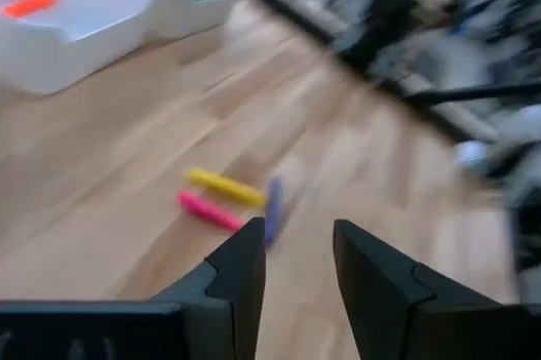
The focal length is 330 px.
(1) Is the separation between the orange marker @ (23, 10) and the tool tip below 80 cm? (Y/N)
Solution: Y
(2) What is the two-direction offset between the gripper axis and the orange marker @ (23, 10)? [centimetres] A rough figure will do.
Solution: left 29 cm, up 11 cm
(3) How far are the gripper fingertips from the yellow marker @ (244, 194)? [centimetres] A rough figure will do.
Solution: 23 cm
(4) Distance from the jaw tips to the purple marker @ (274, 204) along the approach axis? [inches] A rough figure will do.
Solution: 9 in
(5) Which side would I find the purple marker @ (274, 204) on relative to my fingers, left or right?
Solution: left
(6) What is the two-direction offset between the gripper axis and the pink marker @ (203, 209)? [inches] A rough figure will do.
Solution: left 3 in, down 3 in
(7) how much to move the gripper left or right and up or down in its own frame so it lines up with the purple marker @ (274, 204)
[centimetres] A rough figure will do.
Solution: left 1 cm, down 9 cm
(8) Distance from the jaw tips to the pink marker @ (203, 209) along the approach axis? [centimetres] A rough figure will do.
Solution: 18 cm
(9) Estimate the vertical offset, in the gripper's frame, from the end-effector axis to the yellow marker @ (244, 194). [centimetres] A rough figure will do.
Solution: down 8 cm
